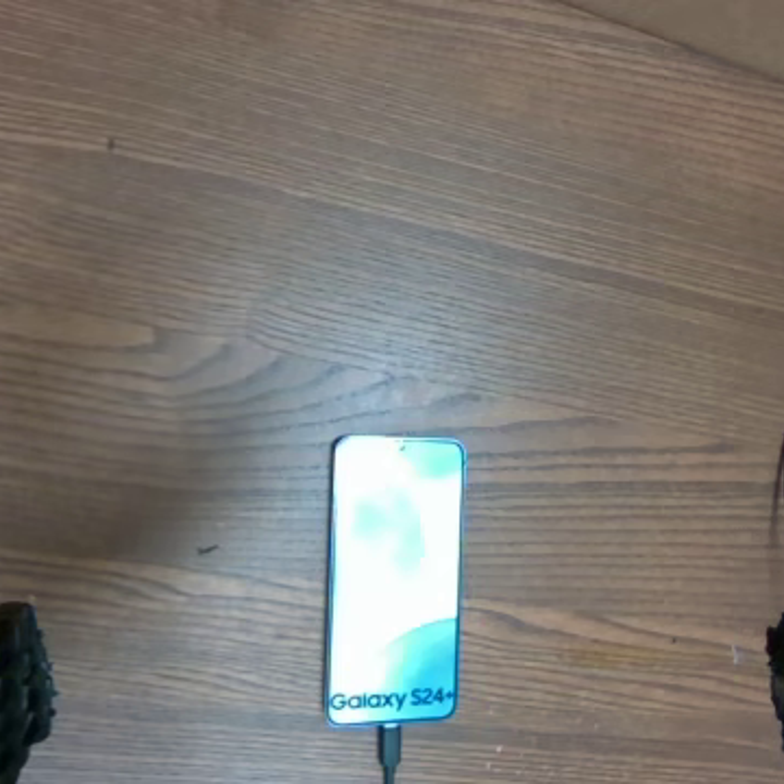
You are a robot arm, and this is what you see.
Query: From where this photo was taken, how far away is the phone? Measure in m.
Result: 0.392 m
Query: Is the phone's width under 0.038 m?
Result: no
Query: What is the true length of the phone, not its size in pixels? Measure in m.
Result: 0.155 m
